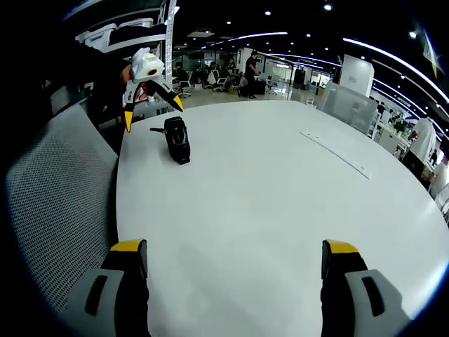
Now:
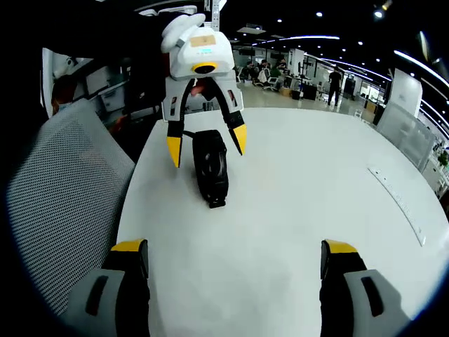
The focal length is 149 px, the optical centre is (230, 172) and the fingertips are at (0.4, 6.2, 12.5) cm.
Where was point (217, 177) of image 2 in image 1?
[182, 144]
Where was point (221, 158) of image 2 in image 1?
[184, 131]
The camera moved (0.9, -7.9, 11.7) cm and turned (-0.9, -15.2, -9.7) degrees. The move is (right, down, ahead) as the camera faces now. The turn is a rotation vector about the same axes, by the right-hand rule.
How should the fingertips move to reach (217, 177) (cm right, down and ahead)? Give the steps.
In image 1: (182, 144)
Lens distortion: too large to triangulate
Depth by eye: about 20.2 cm
Right of the camera = (x - centre x) * depth / focal length = (217 - 230) * 20.2 / 149 = -1.8 cm
Down from the camera = (y - centre y) * depth / focal length = (177 - 172) * 20.2 / 149 = 0.7 cm
Offset = (right, down, depth) - fingertips = (-1.8, 0.7, 20.2) - (0.4, 6.2, 12.5) = (-2.2, -5.5, 7.7) cm
Between the fingers? no
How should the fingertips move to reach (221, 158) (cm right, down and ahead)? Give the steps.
In image 1: (184, 131)
Lens distortion: too large to triangulate
Depth by eye: about 20.1 cm
Right of the camera = (x - centre x) * depth / focal length = (221 - 230) * 20.1 / 149 = -1.2 cm
Down from the camera = (y - centre y) * depth / focal length = (158 - 172) * 20.1 / 149 = -1.9 cm
Offset = (right, down, depth) - fingertips = (-1.2, -1.9, 20.1) - (0.4, 6.2, 12.5) = (-1.6, -8.1, 7.6) cm
Between the fingers? no
